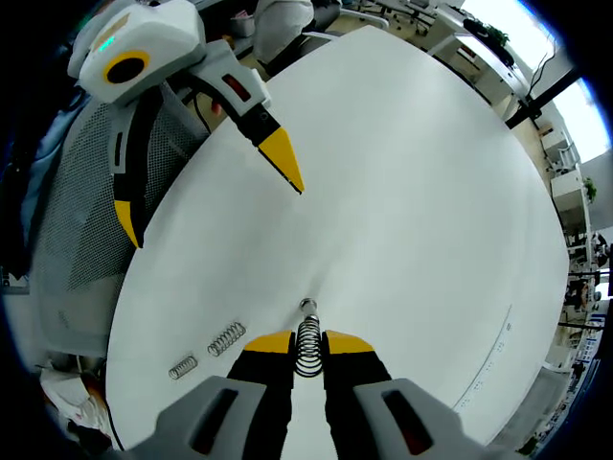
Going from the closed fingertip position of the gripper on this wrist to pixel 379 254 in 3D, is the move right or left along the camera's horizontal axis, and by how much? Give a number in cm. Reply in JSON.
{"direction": "right", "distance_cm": 7.2}

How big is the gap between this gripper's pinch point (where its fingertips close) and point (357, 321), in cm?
9.6

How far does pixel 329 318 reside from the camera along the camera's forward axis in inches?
7.92

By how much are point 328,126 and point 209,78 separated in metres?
0.169

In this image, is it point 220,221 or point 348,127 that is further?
point 348,127

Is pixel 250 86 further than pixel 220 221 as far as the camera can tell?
No

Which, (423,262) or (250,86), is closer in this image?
(250,86)

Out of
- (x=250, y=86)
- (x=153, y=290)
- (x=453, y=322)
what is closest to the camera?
(x=250, y=86)

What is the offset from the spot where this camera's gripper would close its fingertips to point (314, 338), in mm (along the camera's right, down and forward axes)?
(-1, 1, -11)

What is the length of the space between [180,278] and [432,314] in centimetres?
30.7

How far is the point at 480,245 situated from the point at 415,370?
0.203m

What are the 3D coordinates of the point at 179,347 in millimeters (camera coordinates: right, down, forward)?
(-160, 135, 183)

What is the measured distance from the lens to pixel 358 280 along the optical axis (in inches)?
8.18

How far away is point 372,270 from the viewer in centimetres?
21.0

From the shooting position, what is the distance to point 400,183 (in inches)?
8.83

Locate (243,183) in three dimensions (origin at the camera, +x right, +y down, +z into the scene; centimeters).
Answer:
(-7.4, -6.0, 21.1)

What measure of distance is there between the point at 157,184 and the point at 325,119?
0.786 ft

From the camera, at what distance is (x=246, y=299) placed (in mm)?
198

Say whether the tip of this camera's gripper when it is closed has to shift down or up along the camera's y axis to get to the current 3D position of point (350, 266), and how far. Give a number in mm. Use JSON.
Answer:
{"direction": "up", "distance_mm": 31}

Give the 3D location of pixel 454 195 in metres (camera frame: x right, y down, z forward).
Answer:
(0.205, -0.061, 0.230)

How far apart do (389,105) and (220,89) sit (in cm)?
25.1

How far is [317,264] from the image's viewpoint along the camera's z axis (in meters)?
0.207

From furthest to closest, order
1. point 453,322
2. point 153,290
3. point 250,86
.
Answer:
1. point 453,322
2. point 153,290
3. point 250,86

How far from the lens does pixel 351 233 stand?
213 millimetres

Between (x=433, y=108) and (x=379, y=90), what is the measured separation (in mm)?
104

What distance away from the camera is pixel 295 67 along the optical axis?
0.778 ft

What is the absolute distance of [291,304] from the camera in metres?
0.200
